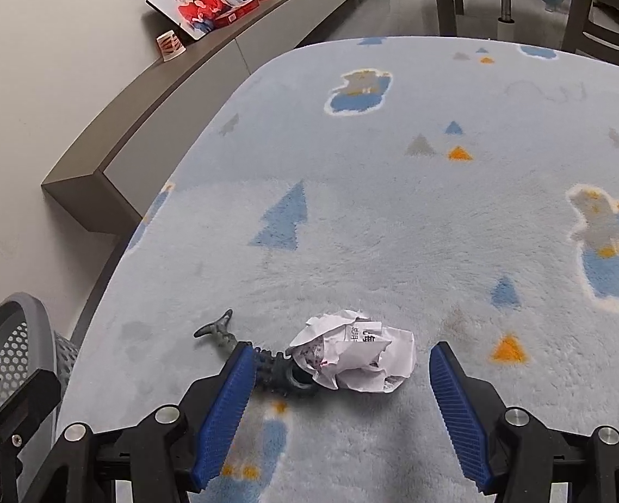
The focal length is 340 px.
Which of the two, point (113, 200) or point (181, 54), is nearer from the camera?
point (113, 200)

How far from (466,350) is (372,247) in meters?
0.075

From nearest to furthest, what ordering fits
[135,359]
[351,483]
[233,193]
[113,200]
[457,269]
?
[351,483]
[457,269]
[135,359]
[233,193]
[113,200]

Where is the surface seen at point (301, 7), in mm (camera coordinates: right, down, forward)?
(-56, -942, 1039)

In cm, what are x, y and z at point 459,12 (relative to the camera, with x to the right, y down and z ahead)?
(83.2, -144.2, 146.1)

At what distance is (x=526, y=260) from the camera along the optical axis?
150mm

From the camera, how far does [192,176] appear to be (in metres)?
0.275

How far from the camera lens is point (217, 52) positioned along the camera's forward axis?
73.1cm

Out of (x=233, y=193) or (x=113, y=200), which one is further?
(x=113, y=200)

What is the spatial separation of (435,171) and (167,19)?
1.027 m

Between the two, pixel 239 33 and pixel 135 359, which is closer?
pixel 135 359

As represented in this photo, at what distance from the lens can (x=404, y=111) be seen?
0.245 metres

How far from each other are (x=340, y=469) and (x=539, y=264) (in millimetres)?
143

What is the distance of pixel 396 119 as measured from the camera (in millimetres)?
241

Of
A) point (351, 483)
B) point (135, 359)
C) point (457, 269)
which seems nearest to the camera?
point (351, 483)

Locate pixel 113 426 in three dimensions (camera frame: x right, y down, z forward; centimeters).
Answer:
(-12.7, 10.6, 16.4)

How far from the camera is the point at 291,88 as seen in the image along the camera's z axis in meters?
0.317

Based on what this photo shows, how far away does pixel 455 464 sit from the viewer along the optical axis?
0.109 metres

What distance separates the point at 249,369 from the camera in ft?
0.364

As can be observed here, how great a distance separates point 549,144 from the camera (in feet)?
0.617

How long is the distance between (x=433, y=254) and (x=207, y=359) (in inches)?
5.33

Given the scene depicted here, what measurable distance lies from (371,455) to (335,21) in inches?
87.86

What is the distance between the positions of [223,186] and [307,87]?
14.4 centimetres
